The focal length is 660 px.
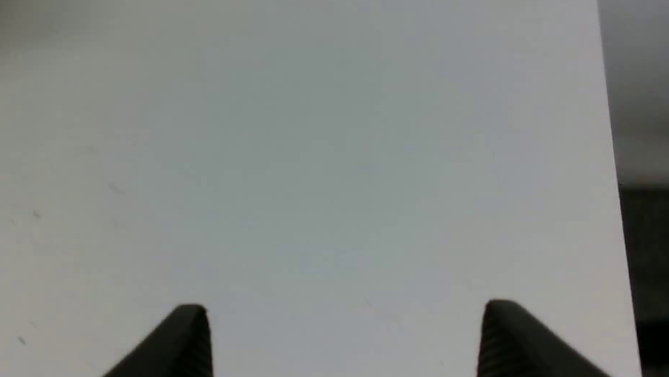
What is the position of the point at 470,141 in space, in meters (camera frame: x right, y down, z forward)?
(0.100, -0.035, 0.480)

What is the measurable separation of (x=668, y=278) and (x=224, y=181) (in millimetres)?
1212

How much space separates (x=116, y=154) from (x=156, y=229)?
0.057 meters

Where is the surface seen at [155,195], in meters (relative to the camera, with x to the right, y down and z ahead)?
(-0.118, 0.005, 0.432)

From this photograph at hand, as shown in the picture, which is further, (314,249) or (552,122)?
(552,122)

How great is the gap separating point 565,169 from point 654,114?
21.61 inches

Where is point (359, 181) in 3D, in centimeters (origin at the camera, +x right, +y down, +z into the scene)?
(1.7, -0.5, 45.8)

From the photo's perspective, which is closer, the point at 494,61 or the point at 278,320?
the point at 278,320

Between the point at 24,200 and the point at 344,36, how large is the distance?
0.805ft

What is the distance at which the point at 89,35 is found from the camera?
44.9 cm

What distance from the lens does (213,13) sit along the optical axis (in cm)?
46.8

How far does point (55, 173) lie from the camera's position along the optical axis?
0.424 m

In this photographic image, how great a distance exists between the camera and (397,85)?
0.480 m

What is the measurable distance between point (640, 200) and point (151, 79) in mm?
1223

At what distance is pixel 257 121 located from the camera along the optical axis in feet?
1.494

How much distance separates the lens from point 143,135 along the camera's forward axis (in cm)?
44.0

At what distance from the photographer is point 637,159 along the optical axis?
113.8cm

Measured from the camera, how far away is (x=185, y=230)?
1.409 feet

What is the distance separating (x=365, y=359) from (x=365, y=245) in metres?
0.075

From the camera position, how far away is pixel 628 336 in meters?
0.464
